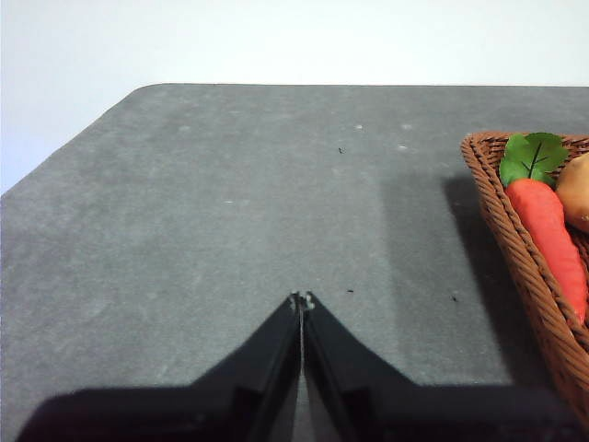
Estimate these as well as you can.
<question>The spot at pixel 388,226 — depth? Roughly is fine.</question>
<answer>The depth is 366 mm.</answer>
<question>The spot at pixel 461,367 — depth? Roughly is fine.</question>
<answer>The depth is 247 mm.</answer>
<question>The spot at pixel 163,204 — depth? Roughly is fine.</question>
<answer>The depth is 395 mm.</answer>
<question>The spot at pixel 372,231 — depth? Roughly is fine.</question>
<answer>The depth is 361 mm.</answer>
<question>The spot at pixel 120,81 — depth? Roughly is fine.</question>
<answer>The depth is 720 mm.</answer>
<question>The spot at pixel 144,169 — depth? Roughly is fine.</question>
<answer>The depth is 455 mm.</answer>
